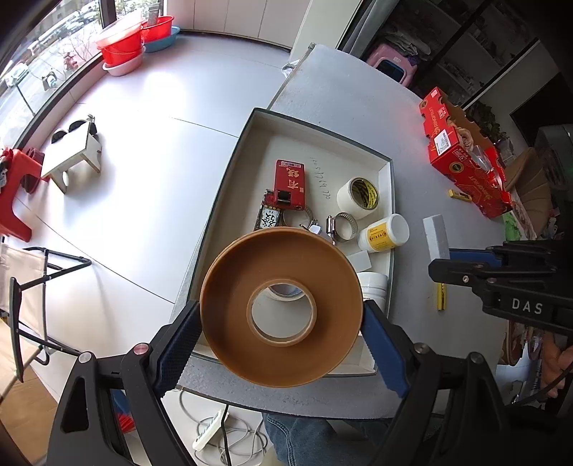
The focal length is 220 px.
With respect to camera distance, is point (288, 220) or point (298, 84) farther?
point (298, 84)

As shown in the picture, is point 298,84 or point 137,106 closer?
point 298,84

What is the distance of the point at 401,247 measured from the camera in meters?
0.281

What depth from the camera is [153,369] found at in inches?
2.37

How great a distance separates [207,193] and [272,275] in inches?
29.66

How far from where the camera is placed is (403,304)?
0.260m

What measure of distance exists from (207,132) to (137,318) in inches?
31.61

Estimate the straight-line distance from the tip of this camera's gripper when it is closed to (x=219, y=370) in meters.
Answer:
0.127

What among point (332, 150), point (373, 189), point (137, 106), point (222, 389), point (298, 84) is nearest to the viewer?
point (222, 389)

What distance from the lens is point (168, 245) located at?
701mm

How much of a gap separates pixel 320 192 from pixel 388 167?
0.114 meters

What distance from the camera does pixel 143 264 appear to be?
26.11 inches

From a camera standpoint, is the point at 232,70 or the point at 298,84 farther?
the point at 232,70

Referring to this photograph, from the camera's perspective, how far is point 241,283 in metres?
0.111

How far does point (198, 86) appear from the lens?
0.912 meters

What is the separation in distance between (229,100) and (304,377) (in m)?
1.188

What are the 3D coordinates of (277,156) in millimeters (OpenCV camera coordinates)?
(-5, -109, 260)

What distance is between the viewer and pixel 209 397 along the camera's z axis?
0.181 meters

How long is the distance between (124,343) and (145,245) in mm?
372

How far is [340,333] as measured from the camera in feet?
0.337

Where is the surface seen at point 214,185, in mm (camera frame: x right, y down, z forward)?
(-257, -226, 795)

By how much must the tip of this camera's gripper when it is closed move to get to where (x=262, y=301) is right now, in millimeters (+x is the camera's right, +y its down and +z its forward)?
(-19, 23, 86)

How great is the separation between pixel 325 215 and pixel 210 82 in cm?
118.8

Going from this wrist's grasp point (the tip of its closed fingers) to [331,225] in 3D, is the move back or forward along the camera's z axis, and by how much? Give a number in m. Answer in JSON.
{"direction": "forward", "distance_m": 0.111}

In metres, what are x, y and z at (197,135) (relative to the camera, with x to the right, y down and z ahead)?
(-0.369, -0.480, 0.833)

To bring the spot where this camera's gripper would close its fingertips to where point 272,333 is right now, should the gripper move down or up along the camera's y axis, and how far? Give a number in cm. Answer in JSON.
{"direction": "down", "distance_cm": 5.6}

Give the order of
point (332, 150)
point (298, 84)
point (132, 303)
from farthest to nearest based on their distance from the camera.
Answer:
point (132, 303)
point (298, 84)
point (332, 150)
